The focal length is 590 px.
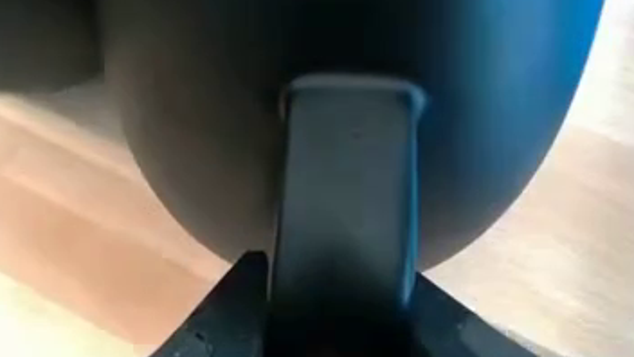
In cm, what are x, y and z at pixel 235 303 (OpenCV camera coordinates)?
(-1.1, 1.7, 8.0)

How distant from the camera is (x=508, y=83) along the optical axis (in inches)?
3.84

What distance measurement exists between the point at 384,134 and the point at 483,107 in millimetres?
23

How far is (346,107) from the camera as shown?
0.278ft

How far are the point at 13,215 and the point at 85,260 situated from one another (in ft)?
0.17

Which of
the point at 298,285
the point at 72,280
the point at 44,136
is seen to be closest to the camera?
the point at 298,285

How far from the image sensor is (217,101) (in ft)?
0.31

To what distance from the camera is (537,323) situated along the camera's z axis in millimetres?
318

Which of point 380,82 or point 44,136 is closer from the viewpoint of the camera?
point 380,82

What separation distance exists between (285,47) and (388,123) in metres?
0.02

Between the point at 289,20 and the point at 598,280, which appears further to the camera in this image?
the point at 598,280

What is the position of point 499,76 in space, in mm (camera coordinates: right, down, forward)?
(28, -16, 95)

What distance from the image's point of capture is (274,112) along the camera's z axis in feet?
0.30

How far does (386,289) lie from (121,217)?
0.29m

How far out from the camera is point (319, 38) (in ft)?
0.28

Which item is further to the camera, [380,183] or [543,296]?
[543,296]

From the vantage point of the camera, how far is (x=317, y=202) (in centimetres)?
7.8

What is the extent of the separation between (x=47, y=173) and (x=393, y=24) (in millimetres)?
314

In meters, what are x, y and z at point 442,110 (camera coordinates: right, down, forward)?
(0.019, -0.011, 0.095)

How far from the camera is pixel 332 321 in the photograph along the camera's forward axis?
7.4cm

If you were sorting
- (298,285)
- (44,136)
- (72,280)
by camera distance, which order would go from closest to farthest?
(298,285) → (72,280) → (44,136)

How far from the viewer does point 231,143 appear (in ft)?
0.32

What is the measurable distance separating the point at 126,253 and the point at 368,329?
0.916ft
